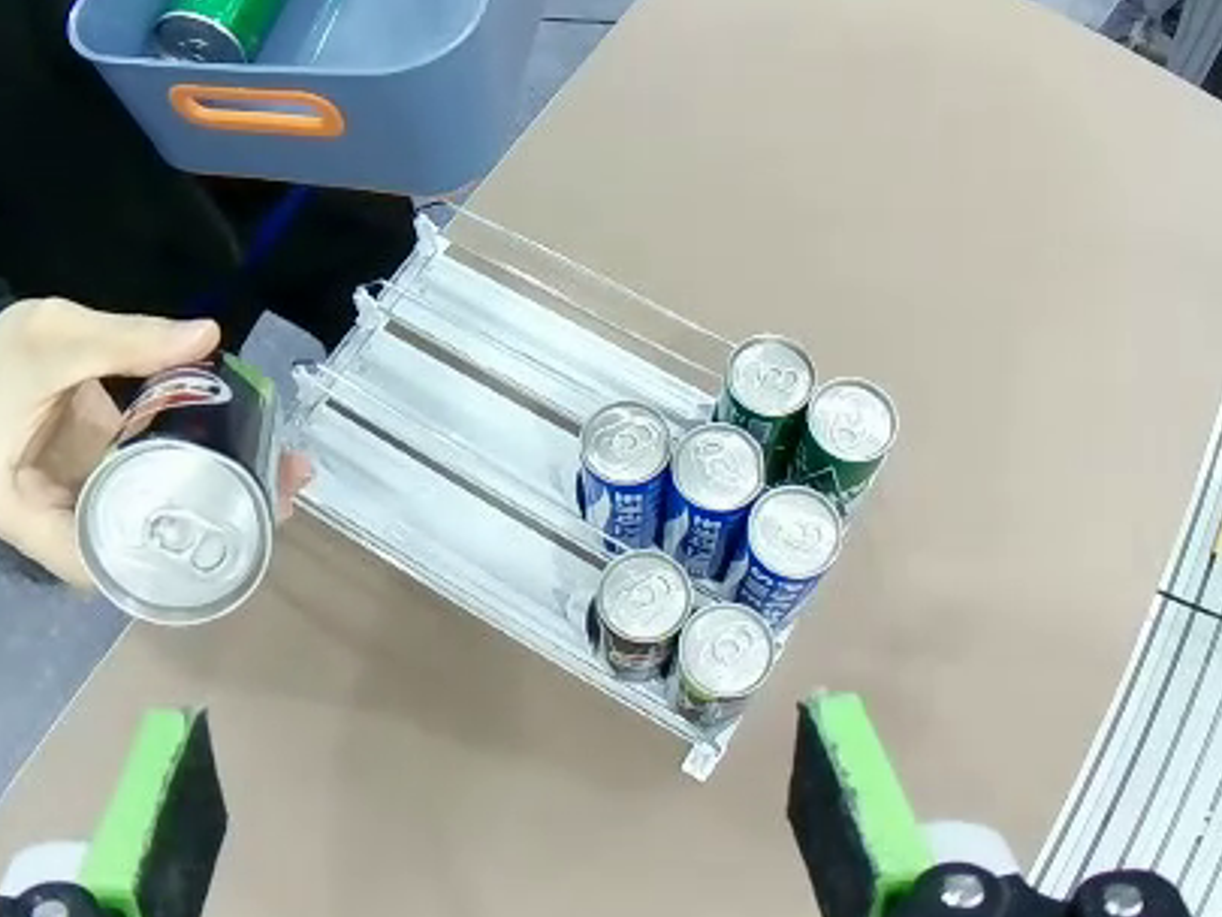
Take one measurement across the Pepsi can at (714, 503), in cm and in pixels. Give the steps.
Actual size ≈ 4.3 cm
Edges: (671, 486), (743, 516)
Apparent size = √((743 − 671)² + (516 − 486)²) = 78 px
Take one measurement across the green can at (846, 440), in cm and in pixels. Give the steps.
Actual size ≈ 4.7 cm
Edges: (807, 419), (881, 460)
Apparent size = √((881 − 807)² + (460 − 419)²) = 85 px
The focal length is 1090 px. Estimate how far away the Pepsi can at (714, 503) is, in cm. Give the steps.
Depth = focal length × actual size / apparent size = 1090 × 4.3 / 78 = 60.1 cm
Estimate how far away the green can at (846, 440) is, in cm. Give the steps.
Depth = focal length × actual size / apparent size = 1090 × 4.7 / 85 = 60.3 cm
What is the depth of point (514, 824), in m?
0.635
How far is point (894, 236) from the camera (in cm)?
79.8
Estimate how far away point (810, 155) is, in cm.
83.6
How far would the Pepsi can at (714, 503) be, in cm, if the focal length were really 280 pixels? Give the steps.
Depth = focal length × actual size / apparent size = 280 × 4.3 / 78 = 15.4 cm
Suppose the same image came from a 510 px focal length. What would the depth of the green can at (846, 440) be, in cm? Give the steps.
Depth = focal length × actual size / apparent size = 510 × 4.7 / 85 = 28.2 cm
